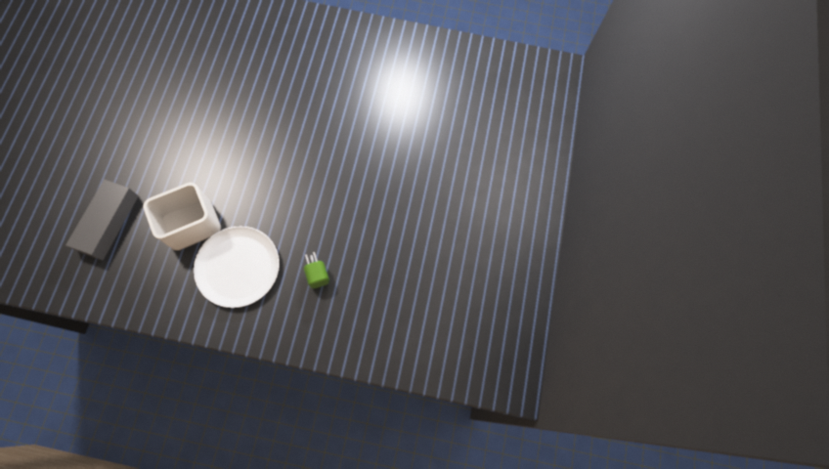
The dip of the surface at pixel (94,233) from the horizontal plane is 0°.
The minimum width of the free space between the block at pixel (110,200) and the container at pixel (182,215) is 2.1 inches.
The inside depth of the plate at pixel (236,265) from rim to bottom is 0.4 inches.
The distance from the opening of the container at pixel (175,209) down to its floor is 2.4 inches.
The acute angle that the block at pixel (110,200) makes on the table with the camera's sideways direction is 71°.
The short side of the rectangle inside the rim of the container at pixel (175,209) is 2.4 inches.
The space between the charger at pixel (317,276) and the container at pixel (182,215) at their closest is 6.1 inches.
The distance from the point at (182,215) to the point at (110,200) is 4.2 inches.
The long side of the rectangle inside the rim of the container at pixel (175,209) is 3.0 inches.
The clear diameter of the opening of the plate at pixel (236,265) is 5.1 inches.
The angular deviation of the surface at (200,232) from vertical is 0°.
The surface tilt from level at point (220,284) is 0°.
